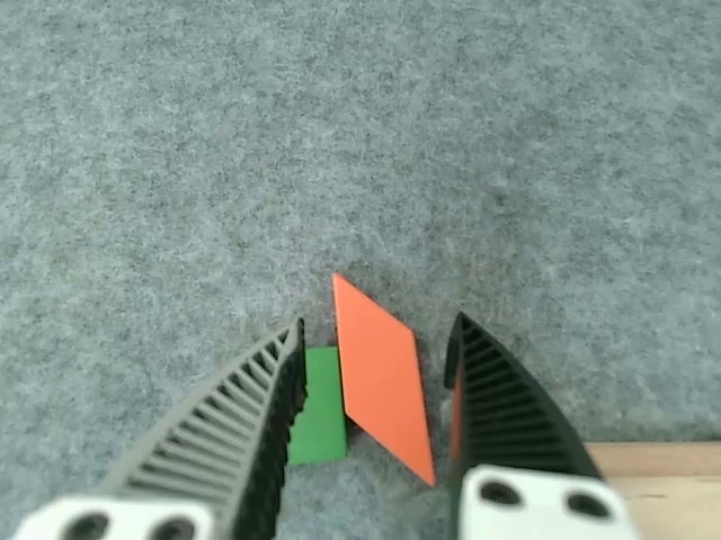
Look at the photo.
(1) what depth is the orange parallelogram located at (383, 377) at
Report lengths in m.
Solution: I'd estimate 0.163 m.
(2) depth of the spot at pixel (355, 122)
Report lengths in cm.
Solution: Its depth is about 20.2 cm.
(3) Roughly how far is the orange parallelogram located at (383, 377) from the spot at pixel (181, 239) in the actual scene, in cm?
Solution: Around 8.8 cm, point to point.
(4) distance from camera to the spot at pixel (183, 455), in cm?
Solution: Close to 8.2 cm.
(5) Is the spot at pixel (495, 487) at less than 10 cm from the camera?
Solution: Yep
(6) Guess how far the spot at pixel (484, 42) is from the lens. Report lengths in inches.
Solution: Close to 8.5 in.
